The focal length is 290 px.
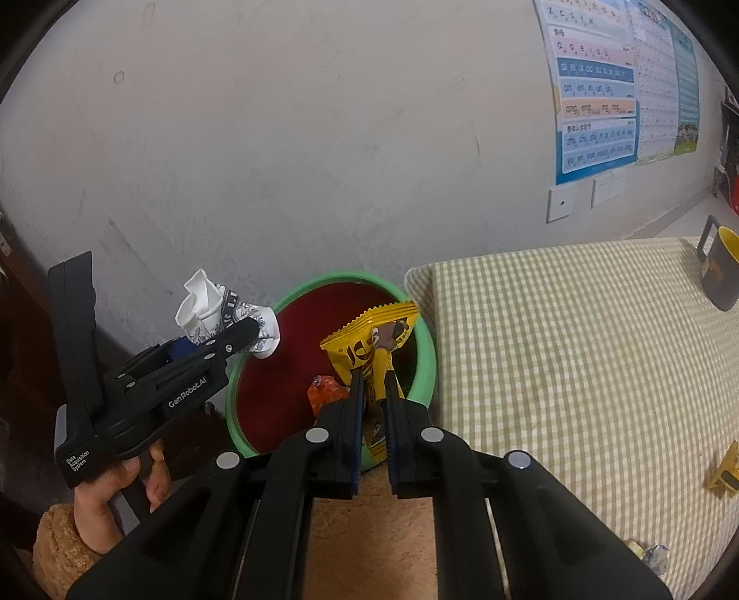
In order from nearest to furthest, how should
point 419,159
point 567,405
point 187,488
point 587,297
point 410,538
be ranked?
point 187,488 < point 410,538 < point 567,405 < point 587,297 < point 419,159

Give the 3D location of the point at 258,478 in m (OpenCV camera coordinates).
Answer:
(-0.030, 0.046, 0.063)

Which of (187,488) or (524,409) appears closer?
(187,488)

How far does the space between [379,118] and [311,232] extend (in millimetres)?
208

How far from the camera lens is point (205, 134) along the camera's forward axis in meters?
0.277

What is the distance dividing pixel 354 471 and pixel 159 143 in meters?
0.439

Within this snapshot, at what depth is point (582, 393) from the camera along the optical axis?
7.81 inches

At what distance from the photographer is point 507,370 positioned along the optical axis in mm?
242

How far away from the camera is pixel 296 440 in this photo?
0.245 ft

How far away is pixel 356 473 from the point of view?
0.067m

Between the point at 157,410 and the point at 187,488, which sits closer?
the point at 187,488

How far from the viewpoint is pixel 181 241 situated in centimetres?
37.5

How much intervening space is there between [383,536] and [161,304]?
20.86 inches

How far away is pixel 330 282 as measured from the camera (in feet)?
1.162

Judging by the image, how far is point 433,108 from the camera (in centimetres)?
33.2

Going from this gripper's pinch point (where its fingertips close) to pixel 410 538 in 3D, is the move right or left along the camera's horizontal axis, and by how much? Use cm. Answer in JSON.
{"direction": "right", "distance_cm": 2.8}

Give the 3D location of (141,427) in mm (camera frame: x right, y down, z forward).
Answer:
(-108, 55, 93)

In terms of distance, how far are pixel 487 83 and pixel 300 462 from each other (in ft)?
1.652

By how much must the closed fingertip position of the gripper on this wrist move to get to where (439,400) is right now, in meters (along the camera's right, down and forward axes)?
(0.065, 0.048, 0.125)

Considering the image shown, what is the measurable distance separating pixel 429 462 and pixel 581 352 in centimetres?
24.3

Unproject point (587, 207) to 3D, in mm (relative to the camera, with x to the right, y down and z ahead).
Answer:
(558, -266, 535)

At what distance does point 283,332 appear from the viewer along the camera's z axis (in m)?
0.382

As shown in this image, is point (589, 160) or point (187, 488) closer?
point (187, 488)

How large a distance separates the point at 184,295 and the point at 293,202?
271 millimetres

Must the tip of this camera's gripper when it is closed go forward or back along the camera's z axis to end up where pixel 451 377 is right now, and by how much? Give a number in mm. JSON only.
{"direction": "forward", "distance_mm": 126}

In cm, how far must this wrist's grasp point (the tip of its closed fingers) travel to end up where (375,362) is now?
1.3

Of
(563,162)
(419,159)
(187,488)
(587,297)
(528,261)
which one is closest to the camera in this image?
(187,488)
